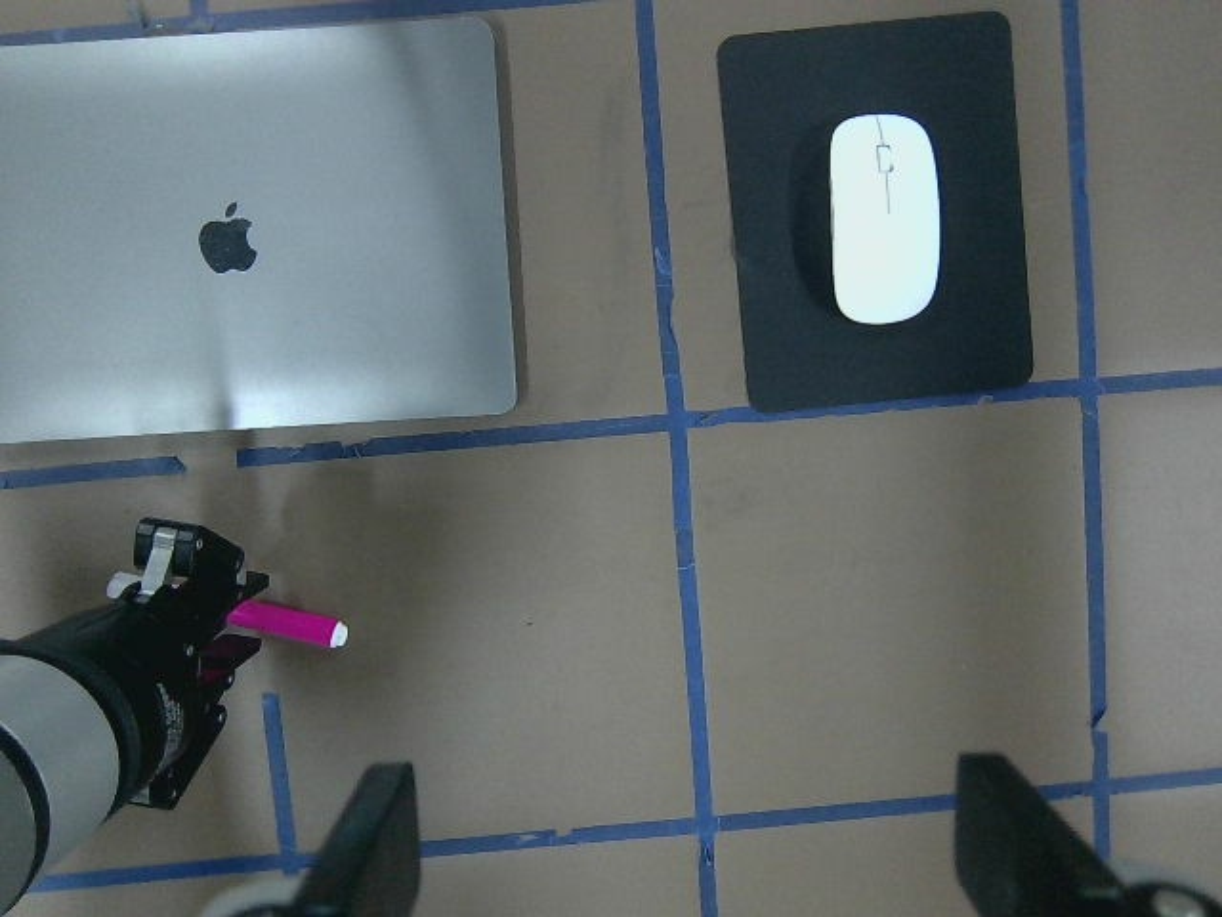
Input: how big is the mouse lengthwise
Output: 11.2 cm
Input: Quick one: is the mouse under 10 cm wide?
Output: Yes
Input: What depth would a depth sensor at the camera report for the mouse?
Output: 47.5 cm
